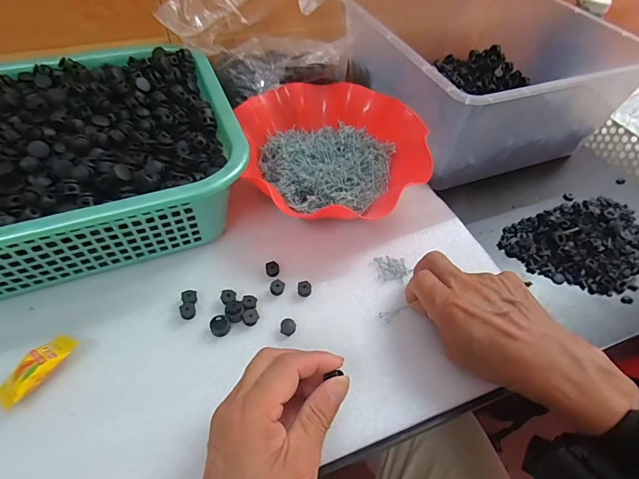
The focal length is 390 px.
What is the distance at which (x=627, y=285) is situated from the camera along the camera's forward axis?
0.398 m

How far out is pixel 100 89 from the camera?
40.9cm

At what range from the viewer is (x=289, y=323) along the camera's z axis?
34.1cm

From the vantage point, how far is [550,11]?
54.4cm

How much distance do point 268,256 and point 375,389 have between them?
0.541 feet

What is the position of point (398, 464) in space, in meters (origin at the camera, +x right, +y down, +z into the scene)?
(0.100, 0.287, 0.492)

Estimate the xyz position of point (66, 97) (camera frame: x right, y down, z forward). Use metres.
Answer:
(-0.263, -0.148, 0.402)

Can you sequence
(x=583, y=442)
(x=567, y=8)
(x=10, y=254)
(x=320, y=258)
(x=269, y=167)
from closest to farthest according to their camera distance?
1. (x=583, y=442)
2. (x=10, y=254)
3. (x=320, y=258)
4. (x=269, y=167)
5. (x=567, y=8)

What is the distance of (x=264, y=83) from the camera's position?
17.07 inches

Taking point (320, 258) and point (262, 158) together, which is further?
point (262, 158)

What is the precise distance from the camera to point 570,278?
40.1 centimetres

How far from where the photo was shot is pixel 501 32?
620mm

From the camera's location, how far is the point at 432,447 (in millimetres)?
480

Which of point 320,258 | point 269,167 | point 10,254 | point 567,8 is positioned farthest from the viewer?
point 567,8

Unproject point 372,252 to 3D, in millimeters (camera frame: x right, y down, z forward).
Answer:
(55, 14, 400)

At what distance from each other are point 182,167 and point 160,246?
78 mm

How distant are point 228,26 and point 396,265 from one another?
14.28 inches

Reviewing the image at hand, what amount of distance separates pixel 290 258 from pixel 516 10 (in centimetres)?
53.0

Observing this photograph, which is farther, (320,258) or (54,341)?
(320,258)

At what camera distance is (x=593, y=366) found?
0.878 ft

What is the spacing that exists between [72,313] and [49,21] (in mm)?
329

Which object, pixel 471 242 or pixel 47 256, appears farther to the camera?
pixel 471 242

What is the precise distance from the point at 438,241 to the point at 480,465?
26.4 centimetres
